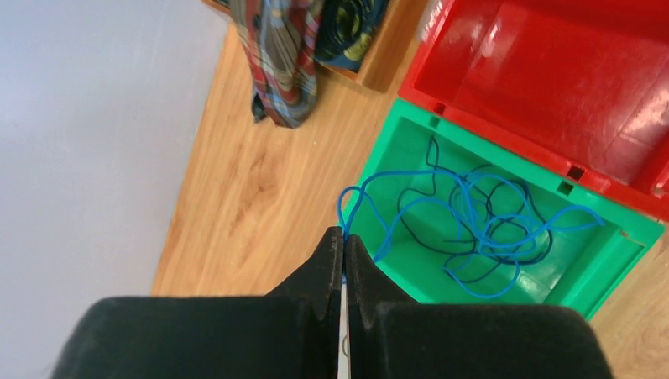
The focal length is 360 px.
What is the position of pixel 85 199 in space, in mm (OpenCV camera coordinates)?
(-316, 13, 466)

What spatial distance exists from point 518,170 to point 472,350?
207 millimetres

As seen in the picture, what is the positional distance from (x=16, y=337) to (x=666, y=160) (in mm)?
725

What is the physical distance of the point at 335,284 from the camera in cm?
9.0

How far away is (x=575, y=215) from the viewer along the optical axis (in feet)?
0.842

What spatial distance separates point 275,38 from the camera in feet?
0.917

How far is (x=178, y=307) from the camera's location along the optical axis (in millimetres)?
34

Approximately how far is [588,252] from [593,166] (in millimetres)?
62

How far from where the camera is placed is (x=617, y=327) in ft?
0.812

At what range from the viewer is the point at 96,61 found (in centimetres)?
39.7

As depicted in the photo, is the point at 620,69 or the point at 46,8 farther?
the point at 46,8

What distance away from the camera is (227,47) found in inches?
18.91

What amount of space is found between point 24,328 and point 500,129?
63.7cm

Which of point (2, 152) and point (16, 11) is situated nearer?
point (16, 11)

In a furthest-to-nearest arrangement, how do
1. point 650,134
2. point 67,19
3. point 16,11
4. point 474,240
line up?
1. point 67,19
2. point 16,11
3. point 474,240
4. point 650,134

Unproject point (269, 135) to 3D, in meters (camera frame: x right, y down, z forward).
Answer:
(-0.079, -0.065, 0.444)

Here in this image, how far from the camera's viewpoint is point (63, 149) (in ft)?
1.372

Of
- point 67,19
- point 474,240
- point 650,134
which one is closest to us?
point 650,134

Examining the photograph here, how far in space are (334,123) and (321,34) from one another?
9.0cm

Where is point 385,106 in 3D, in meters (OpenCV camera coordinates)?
(0.049, -0.080, 0.349)

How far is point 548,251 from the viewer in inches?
10.55

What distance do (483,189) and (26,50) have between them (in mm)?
438

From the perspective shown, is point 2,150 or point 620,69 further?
point 2,150
